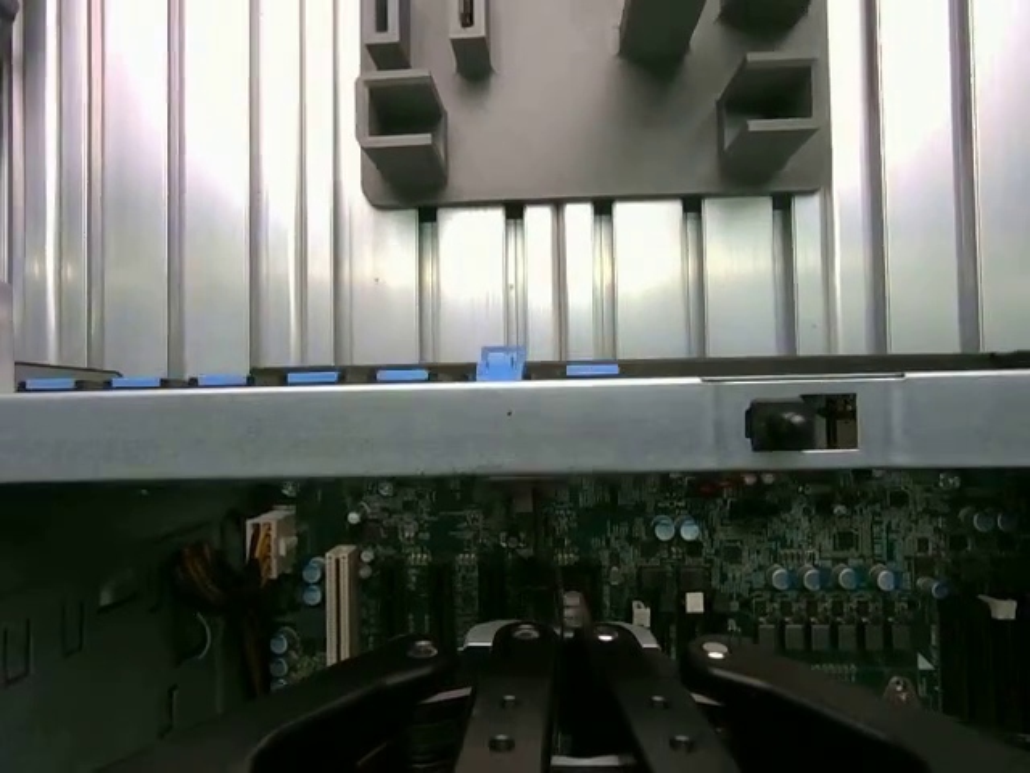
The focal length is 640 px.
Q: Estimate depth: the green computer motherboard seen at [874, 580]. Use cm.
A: 24.9
